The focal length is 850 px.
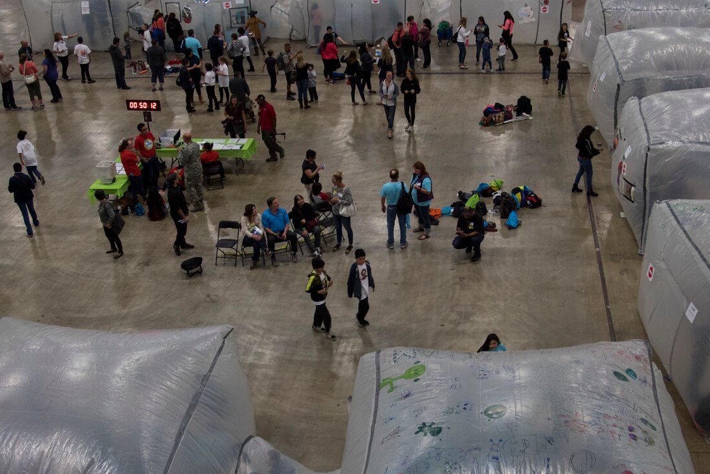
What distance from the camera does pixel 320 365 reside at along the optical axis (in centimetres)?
1034

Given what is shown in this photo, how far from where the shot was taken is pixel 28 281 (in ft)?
41.5

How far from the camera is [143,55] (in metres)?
22.4

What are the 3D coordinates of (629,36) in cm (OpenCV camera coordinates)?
(492, -358, 1529)

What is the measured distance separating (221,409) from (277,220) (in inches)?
197

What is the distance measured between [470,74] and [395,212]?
8.66m

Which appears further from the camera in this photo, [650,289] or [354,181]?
[354,181]

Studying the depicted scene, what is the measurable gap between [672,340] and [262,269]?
5.90m

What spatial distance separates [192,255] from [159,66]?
26.5ft

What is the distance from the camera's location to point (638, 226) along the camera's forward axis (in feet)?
40.1

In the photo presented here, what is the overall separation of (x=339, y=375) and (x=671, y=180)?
5.25 metres

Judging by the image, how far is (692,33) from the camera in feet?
49.2

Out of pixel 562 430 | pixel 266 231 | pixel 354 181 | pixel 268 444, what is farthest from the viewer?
pixel 354 181

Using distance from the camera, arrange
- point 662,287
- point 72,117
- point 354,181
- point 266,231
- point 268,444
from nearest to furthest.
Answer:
1. point 268,444
2. point 662,287
3. point 266,231
4. point 354,181
5. point 72,117

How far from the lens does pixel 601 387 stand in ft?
22.2

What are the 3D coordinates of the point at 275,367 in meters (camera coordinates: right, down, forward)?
(-0.96, 1.58, 10.34)

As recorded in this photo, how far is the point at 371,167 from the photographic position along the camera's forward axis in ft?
51.0

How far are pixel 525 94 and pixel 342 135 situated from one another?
4.46 meters

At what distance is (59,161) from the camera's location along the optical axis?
54.7 feet

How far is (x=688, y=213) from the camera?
9.62 m

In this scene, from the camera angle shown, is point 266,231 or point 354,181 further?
point 354,181

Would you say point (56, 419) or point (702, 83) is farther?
point (702, 83)

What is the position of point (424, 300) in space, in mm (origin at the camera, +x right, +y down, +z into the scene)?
(940, 856, 11487)
